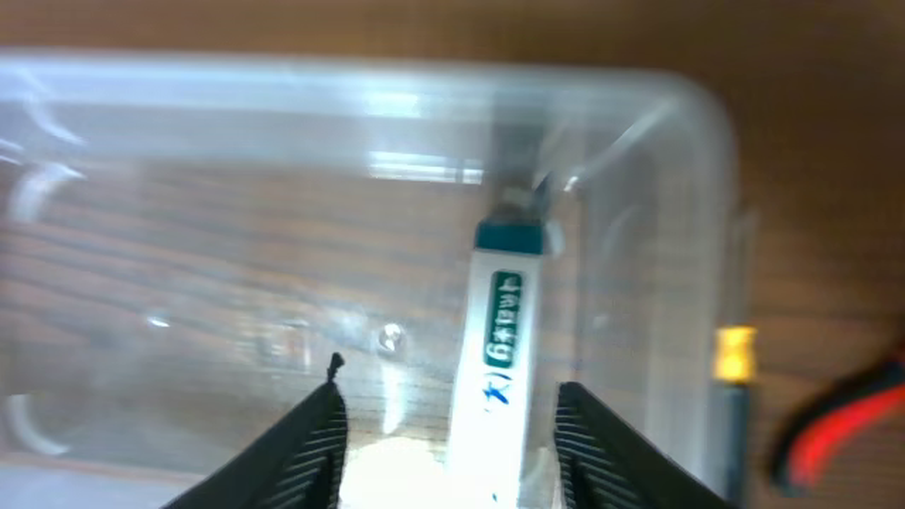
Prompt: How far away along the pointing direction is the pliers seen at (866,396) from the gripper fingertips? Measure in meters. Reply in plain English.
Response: Only counting the approach direction, the pliers seen at (866,396) are forward of the fingertip plane by 0.077 meters.

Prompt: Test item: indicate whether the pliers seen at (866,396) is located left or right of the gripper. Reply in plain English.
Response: For alignment with the pliers seen at (866,396), the direction of travel is right.

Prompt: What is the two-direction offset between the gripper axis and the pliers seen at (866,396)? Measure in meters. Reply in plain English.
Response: The alignment correction needed for the pliers seen at (866,396) in the end effector's frame is 0.174 meters right and 0.062 meters down.

